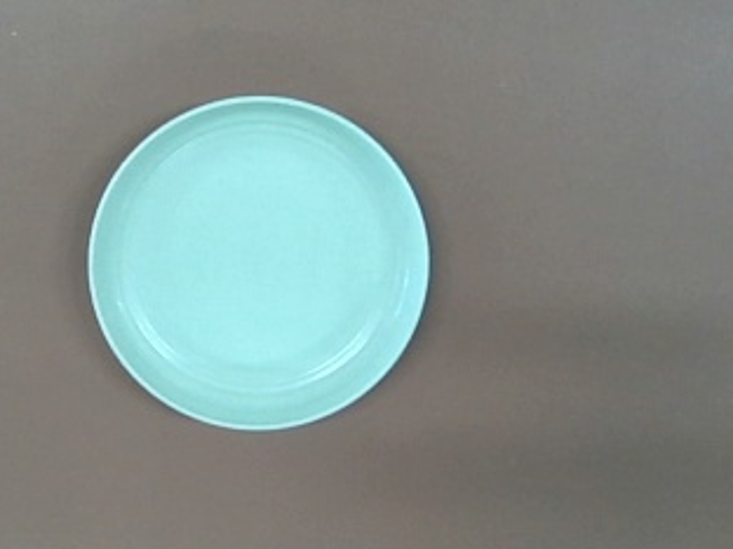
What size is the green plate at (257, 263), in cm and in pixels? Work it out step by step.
Physical size ~ 20.0 cm
Opposite edges: (88, 263), (431, 263)
Size in pixels = 431 - 88 = 343 px
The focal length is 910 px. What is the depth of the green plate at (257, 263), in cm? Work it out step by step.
Depth = focal length * physical size / size in pixels = 910 * 20.0 / 343 = 53.1 cm
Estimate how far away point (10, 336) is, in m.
0.571
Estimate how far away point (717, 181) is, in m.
0.536
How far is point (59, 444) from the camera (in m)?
0.589
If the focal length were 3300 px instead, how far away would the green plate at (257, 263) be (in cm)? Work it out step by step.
Depth = focal length * physical size / size in pixels = 3300 * 20.0 / 343 = 192.4 cm
